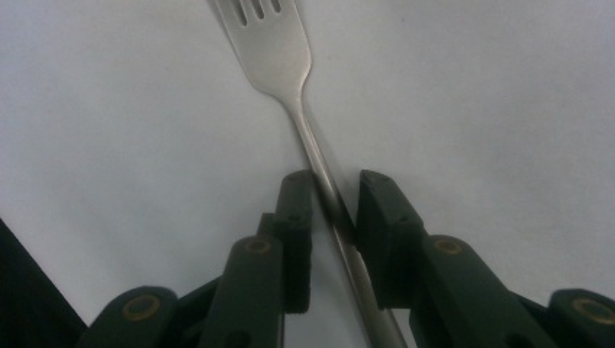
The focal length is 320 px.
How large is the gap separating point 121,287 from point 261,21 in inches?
4.20

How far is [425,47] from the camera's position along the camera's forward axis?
10.5 cm

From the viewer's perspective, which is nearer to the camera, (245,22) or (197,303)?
(197,303)

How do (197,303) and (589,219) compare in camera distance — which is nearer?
(197,303)

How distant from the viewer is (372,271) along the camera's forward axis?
0.080 metres

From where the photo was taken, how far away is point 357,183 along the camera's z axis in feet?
0.360

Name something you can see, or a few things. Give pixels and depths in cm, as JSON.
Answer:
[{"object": "fork", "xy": [280, 44], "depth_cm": 10.5}]

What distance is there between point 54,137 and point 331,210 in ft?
0.325

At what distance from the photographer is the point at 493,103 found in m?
0.107

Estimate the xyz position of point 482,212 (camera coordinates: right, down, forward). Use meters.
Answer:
(0.062, 0.014, 0.110)

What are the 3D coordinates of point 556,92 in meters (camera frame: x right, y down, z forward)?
(0.085, -0.028, 0.106)

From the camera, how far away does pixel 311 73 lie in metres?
0.106

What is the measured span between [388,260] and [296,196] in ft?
0.086

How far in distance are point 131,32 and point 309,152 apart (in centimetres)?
7.2

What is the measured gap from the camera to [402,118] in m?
0.108

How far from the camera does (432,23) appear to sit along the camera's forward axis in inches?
4.12

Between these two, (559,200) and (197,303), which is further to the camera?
(559,200)

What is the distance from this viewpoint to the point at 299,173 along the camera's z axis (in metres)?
0.107
